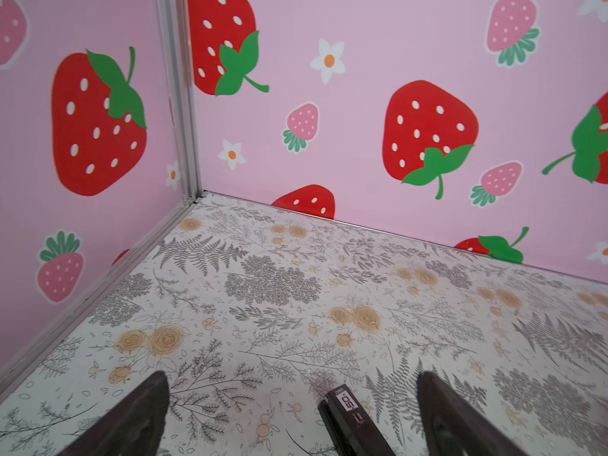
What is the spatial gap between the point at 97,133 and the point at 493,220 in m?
0.747

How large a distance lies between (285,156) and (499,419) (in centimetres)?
52.8

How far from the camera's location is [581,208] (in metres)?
0.528

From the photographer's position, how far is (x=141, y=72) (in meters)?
0.425

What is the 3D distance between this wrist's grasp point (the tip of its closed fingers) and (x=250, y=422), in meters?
0.223

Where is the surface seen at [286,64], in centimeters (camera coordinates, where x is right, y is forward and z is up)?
(-3.4, 48.8, 28.4)

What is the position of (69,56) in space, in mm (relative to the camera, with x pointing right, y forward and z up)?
(-288, 310, 197)

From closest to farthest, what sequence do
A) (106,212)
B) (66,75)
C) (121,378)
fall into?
(121,378) → (66,75) → (106,212)

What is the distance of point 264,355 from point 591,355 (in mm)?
504

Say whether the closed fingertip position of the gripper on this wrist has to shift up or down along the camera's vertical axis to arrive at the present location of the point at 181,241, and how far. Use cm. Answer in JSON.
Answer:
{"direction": "up", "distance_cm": 3.1}

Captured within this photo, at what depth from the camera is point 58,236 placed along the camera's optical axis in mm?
331

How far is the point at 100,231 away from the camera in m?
0.395

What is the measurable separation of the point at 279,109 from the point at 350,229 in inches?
11.07

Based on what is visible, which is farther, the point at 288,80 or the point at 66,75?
the point at 288,80

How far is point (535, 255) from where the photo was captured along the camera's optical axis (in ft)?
1.931

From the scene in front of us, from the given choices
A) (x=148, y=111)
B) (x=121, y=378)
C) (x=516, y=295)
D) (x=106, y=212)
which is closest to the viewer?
(x=121, y=378)

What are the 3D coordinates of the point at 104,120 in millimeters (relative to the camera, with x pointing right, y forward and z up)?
(-295, 372, 148)

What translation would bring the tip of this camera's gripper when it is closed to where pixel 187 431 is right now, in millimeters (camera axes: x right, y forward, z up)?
(-114, 153, -136)

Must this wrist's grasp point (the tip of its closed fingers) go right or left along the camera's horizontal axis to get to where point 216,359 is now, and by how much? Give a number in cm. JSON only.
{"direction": "left", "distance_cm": 10.4}

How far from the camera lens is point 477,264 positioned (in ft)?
1.780

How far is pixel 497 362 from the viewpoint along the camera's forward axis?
36.4 cm

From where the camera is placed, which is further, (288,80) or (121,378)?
(288,80)

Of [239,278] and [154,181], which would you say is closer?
[239,278]

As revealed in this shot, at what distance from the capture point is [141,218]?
0.484 metres

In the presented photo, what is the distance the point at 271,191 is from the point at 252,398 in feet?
1.406

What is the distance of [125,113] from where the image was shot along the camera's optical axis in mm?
407

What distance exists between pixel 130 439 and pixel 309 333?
0.991 ft
